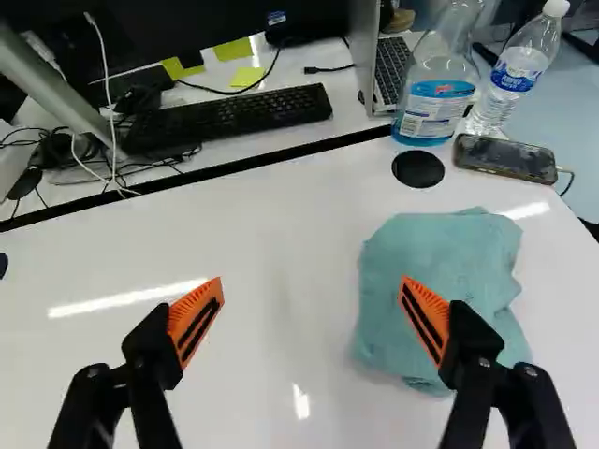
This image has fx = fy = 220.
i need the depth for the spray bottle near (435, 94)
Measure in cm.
33.7 centimeters
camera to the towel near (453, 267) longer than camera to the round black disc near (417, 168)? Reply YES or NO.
NO
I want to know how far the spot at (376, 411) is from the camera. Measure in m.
0.252 meters
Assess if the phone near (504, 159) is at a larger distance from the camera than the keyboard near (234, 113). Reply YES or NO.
NO
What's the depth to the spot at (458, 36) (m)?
0.291 meters
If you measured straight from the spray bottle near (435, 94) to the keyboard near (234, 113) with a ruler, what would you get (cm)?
38.1 centimeters
